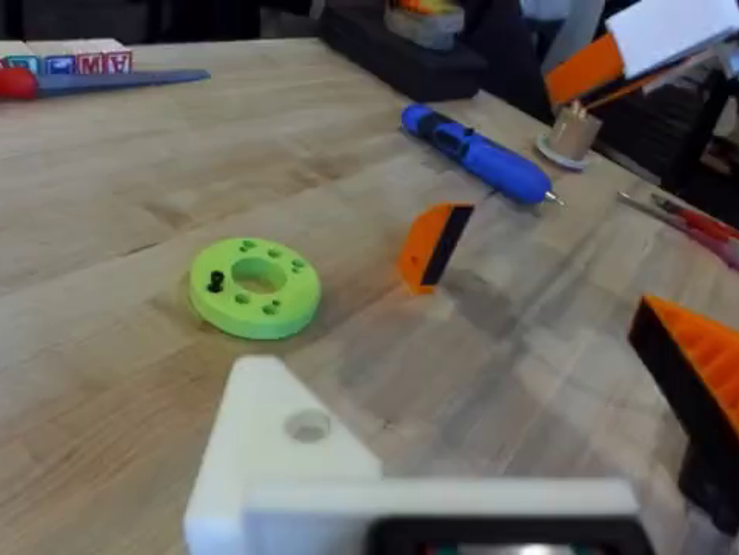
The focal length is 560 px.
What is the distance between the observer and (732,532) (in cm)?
35.2

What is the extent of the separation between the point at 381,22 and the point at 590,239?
1.545 ft

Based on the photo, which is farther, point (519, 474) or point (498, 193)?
point (498, 193)

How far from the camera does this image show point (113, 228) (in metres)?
0.41

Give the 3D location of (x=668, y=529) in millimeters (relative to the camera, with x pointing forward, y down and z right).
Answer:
(347, 158, 188)

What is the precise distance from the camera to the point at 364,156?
24.67 inches

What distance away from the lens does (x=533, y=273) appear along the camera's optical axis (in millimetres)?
541

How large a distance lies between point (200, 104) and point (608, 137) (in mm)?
1394

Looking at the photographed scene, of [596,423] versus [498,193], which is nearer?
[596,423]

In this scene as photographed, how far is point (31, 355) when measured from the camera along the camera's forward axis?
1.012ft

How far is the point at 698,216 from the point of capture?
30.80 inches

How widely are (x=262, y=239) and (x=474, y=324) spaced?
0.18 meters

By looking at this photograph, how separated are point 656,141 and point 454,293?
4.467 feet

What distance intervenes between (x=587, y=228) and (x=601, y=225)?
3.3 cm

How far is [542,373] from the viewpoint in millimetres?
428

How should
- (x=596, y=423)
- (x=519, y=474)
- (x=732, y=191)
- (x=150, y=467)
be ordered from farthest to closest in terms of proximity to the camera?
(x=732, y=191) > (x=596, y=423) > (x=519, y=474) > (x=150, y=467)

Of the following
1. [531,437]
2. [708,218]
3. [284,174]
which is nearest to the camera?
[531,437]

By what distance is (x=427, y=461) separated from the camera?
332 mm

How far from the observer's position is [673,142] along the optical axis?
5.007ft

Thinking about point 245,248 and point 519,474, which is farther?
point 245,248

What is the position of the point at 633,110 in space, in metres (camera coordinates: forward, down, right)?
(1.579, -0.473, 0.748)

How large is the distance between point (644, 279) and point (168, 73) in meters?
0.57

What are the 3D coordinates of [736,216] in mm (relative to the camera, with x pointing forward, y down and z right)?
(1493, -164, 988)
